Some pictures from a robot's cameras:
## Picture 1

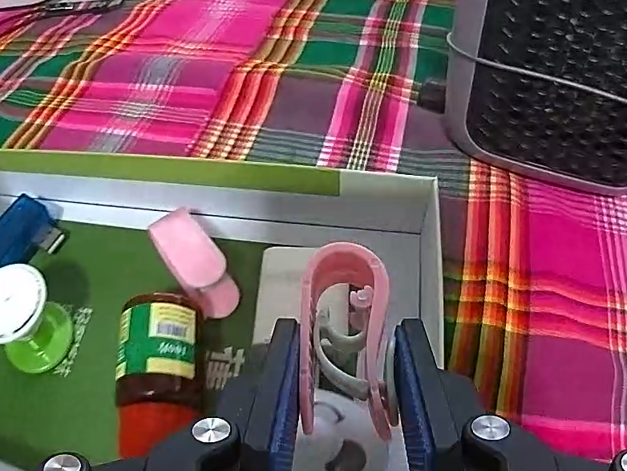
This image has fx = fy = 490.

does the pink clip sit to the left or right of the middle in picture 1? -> left
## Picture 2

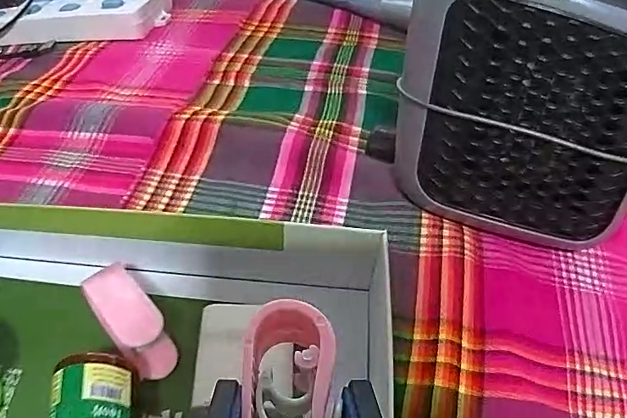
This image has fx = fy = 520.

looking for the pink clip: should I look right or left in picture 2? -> left
